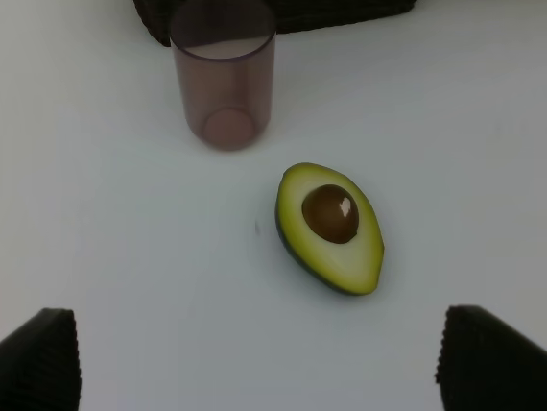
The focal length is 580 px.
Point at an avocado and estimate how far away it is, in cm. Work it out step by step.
Location: (328, 228)
Edge pixels: (282, 179), (378, 274)
Apparent size = √((378 - 282)² + (274 - 179)²) = 135 px
Real size ≈ 8.6 cm
Depth = focal length · real size / apparent size = 580 · 8.6 / 135 = 36.9 cm
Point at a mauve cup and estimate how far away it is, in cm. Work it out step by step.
Location: (224, 29)
Edge pixels: (177, 70), (273, 70)
Apparent size = 273 - 177 = 96 px
Real size ≈ 6.5 cm
Depth = focal length · real size / apparent size = 580 · 6.5 / 96 = 39.3 cm
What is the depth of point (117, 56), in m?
0.505
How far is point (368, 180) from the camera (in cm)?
43.3
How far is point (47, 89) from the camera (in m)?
0.480
